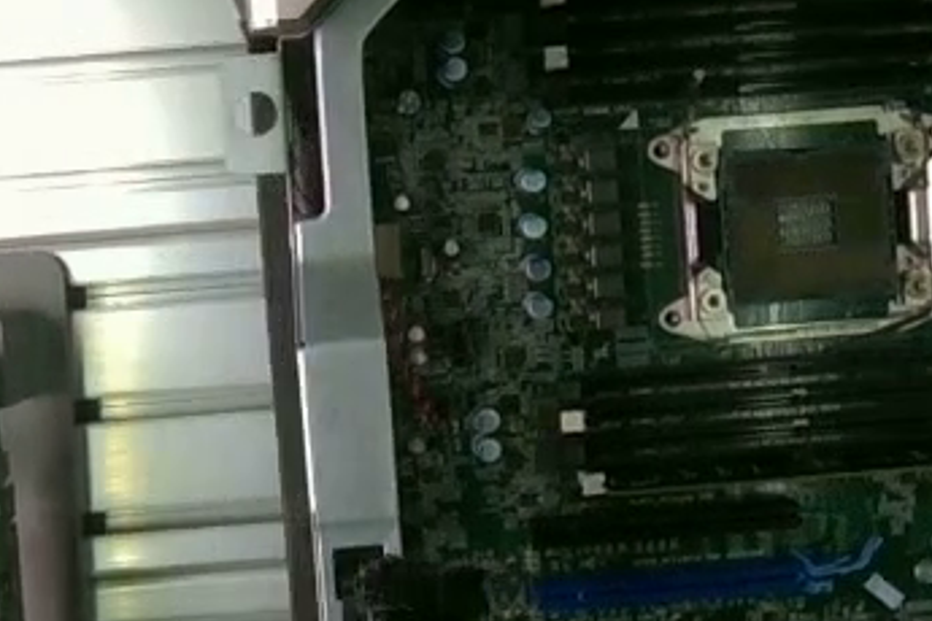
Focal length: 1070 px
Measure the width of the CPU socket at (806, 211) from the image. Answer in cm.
Around 8.0 centimetres across.
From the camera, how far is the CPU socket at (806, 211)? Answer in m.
0.353 metres from the camera.
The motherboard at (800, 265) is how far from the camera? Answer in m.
Estimated at 0.353 metres.
